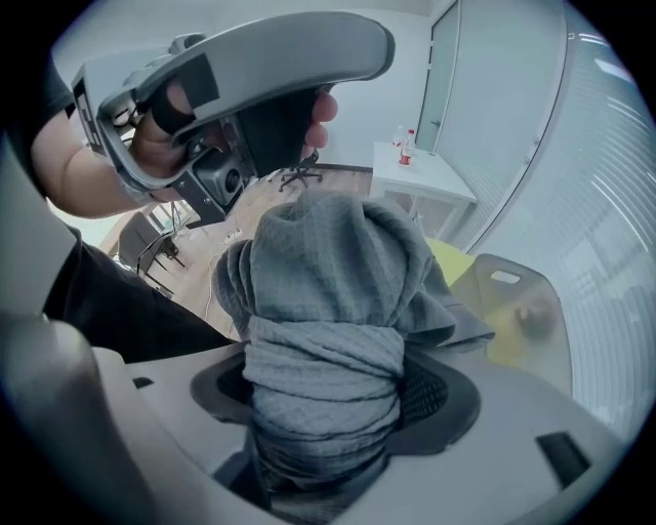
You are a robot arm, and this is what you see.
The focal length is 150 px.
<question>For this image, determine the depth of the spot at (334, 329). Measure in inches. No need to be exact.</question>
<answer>3 inches</answer>
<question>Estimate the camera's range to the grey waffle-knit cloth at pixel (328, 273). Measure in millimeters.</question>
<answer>79 millimeters</answer>
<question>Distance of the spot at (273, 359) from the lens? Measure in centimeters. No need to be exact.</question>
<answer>6 centimeters</answer>
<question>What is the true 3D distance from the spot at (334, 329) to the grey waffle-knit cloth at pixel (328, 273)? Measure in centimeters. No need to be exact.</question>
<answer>3 centimeters</answer>
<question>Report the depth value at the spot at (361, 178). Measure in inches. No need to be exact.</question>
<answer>87 inches</answer>
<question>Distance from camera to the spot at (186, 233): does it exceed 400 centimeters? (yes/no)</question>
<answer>No</answer>
